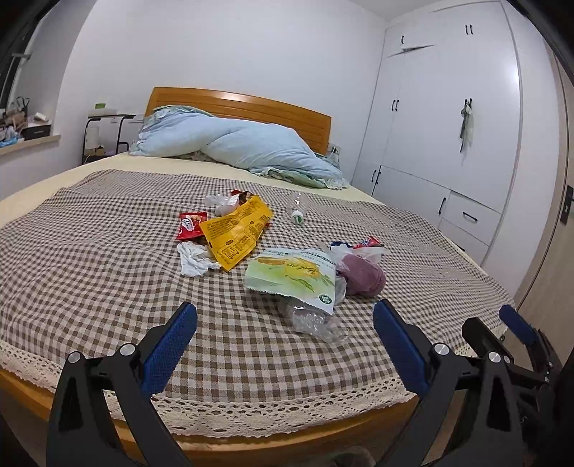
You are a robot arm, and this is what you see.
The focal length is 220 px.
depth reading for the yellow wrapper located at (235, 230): 36 centimeters
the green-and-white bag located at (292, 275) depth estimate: 25 centimeters
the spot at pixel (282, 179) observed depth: 113 centimeters
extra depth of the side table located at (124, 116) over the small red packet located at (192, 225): 83 centimeters
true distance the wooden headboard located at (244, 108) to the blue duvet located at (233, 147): 78 centimeters
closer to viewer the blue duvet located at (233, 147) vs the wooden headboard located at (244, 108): The blue duvet
